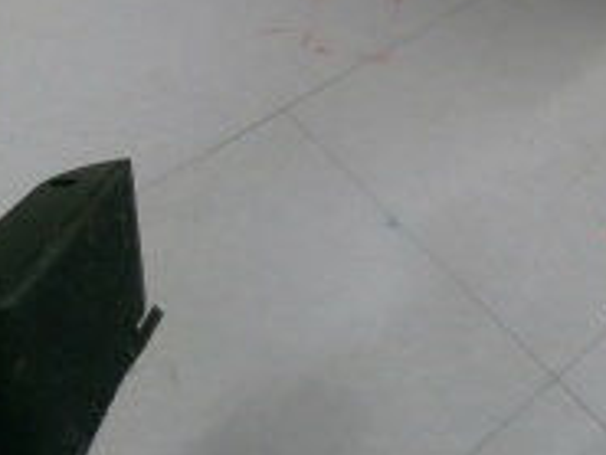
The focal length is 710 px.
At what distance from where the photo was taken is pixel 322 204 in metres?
0.168

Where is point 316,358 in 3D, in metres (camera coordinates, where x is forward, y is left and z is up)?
(0.146, -0.003, -0.027)

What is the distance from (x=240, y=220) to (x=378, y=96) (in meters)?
0.052

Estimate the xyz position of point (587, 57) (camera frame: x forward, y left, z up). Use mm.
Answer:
(197, -79, 47)

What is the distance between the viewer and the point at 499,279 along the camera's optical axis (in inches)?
6.20

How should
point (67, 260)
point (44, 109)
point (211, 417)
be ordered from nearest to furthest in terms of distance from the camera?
1. point (67, 260)
2. point (211, 417)
3. point (44, 109)

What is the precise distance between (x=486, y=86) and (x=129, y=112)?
0.093 m

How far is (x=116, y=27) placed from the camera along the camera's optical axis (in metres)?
0.199

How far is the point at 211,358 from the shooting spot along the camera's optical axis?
0.146 meters

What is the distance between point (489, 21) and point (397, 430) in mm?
124

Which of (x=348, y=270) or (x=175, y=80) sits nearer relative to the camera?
(x=348, y=270)

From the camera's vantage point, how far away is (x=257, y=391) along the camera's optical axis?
14.2 centimetres

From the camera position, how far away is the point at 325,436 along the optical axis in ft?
0.449

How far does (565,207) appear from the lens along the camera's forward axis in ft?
0.554

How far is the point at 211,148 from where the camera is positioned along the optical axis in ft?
0.579

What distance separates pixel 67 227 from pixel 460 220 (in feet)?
0.335

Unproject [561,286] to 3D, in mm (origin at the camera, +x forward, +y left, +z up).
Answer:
(157, -58, -13)

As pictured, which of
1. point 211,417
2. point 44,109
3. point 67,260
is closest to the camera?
point 67,260

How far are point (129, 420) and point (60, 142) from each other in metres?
0.074

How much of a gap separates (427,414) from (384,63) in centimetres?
9.8

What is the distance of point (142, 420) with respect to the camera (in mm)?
138

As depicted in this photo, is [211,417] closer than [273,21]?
Yes
